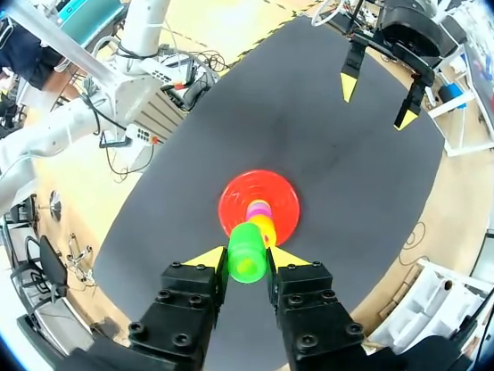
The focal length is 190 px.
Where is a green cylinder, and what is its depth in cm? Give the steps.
Pixel: (247, 249)
Edges: (228, 253), (265, 251)
Span in the image = sqrt((265 - 228)**2 + (253 - 251)**2) = 37 px
Physical span ~ 2.5 cm
Depth = focal length * physical span / span in the image = 190 * 2.5 / 37 = 12.8 cm
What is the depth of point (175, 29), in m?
1.250
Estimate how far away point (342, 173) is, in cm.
39.8
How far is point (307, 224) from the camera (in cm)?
39.9
